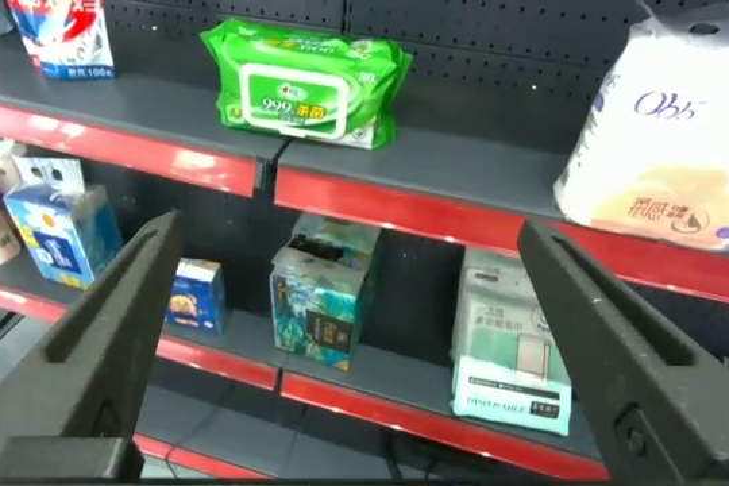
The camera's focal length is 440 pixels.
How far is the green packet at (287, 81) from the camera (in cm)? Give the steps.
Real size ≈ 18.0 cm
Edge pixels: (220, 72), (393, 97)
Size in the image = sqrt((393 - 220)^2 + (97 - 72)^2) = 175 px
Distance = focal length * real size / size in the image = 440 * 18.0 / 175 = 45.3 cm
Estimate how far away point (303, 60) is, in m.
0.433
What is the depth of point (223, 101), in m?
0.489
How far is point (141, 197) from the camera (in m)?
0.899
